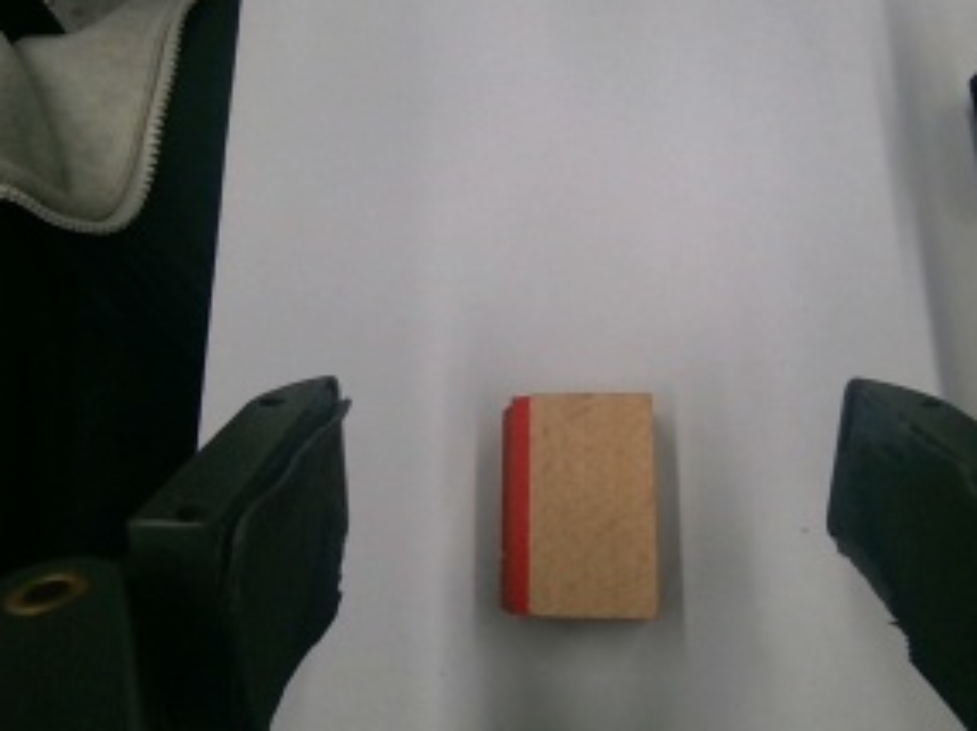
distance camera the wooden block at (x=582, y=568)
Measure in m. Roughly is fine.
Close to 0.12m.
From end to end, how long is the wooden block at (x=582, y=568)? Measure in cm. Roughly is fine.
It measures roughly 3cm.
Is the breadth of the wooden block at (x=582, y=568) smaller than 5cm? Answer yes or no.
Yes
